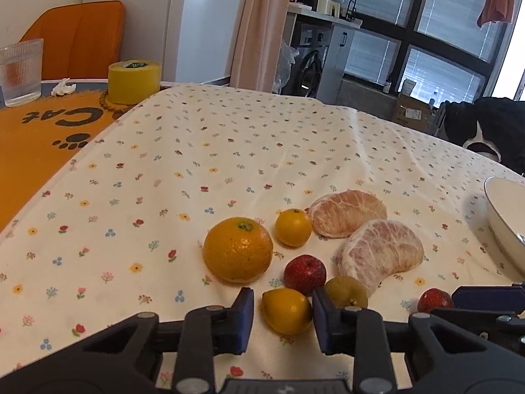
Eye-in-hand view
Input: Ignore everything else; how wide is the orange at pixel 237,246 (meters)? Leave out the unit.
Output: 0.039
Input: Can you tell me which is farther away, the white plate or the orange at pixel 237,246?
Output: white plate
